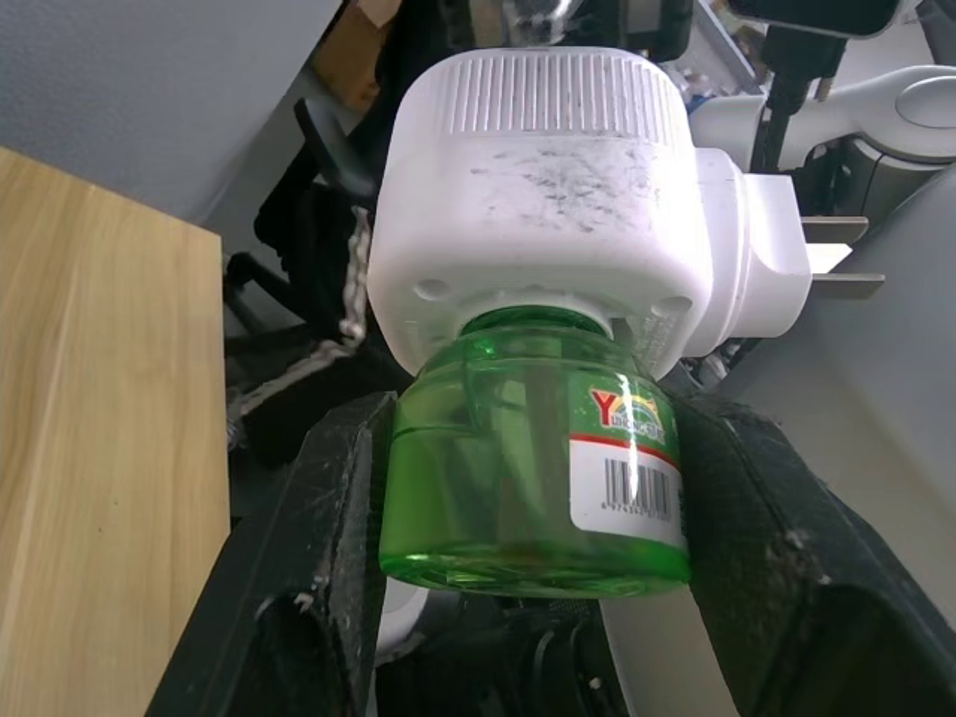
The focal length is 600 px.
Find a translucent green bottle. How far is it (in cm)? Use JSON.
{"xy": [535, 474], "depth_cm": 6.9}
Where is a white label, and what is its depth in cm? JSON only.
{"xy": [625, 489], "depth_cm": 7.1}
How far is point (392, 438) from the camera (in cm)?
8.7
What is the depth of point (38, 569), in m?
0.244
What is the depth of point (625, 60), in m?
0.103
